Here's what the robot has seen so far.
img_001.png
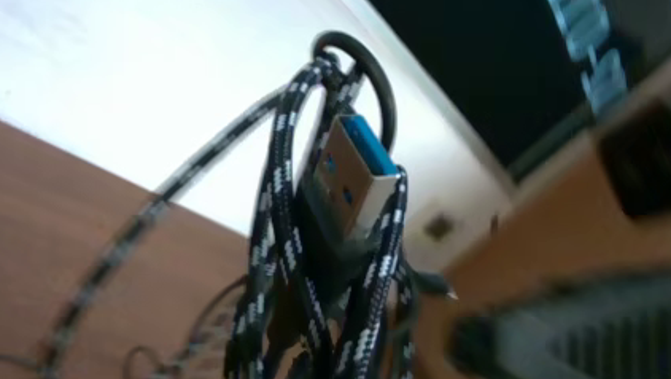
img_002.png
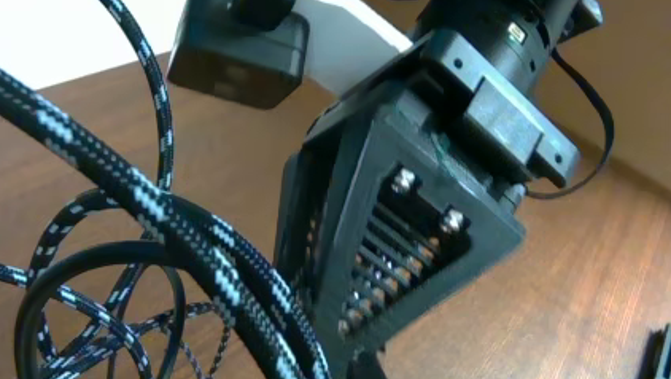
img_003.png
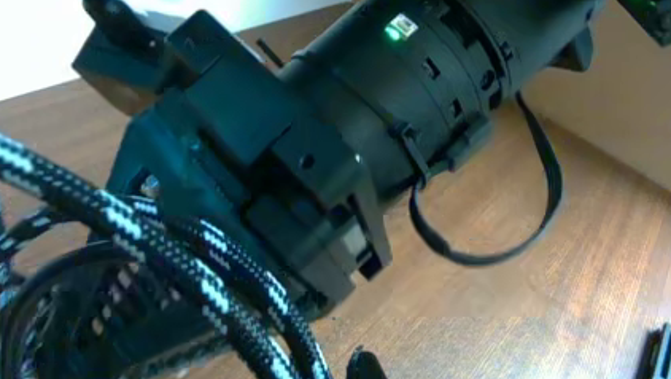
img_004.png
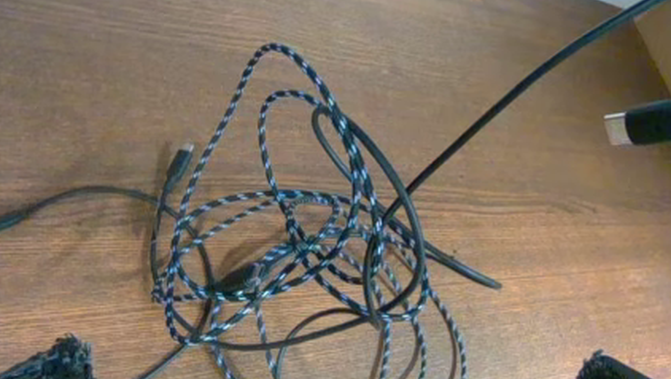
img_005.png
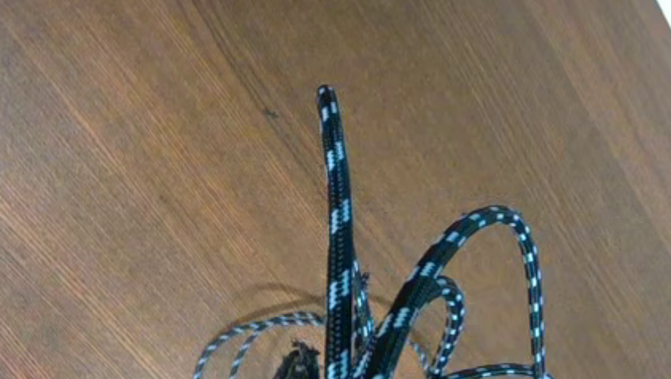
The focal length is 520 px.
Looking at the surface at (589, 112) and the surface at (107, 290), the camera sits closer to the surface at (107, 290).
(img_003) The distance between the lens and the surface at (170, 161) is 13.3 centimeters.
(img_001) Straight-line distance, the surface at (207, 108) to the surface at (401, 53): 28.4 centimeters.
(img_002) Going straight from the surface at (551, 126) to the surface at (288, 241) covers 9.8 centimeters.
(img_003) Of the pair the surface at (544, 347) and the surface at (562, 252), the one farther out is the surface at (562, 252).
